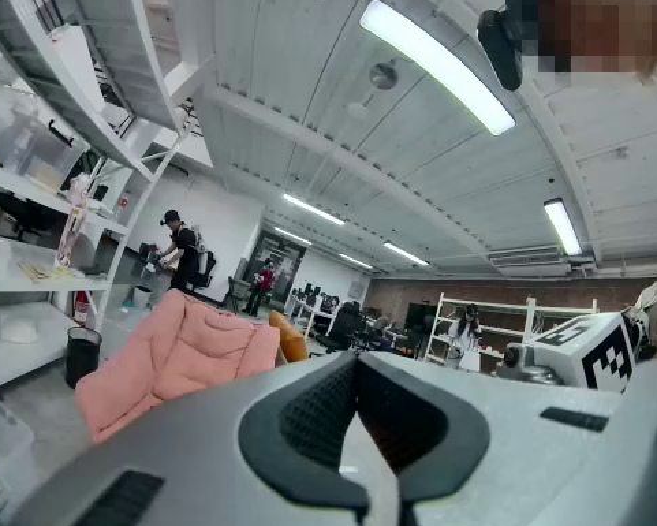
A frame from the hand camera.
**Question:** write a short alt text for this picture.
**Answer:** a wide-angle view past a black gripper into a workshop with shelves, padded seating and a few people in the background.

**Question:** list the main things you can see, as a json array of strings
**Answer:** ["black gripper", "pink padded chair", "orange cushion", "black trash bin", "white shelves", "fire extinguisher", "ceiling lights", "people", "office chairs", "white box with a checkered marker", "brick wall"]

**Question:** Give the depth of the pink chair at 174,353 relative to the camera.
**Answer:** 2.8 feet

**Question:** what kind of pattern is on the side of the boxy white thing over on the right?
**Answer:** black and white checkered squares, like a marker

**Question:** I need to know which of the point at 217,108 and the point at 249,373 is farther from the camera.
**Answer:** the point at 217,108

**Question:** Compute the depth of the point at 219,329 in camera coordinates.
**Answer:** 3.3 feet

